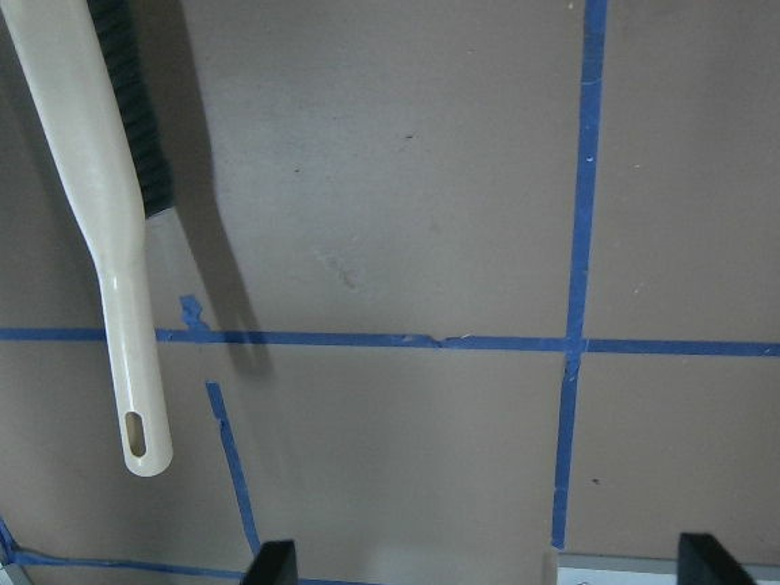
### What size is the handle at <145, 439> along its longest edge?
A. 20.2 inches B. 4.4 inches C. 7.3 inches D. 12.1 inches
B.

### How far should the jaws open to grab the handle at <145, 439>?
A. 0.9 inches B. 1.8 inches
A.

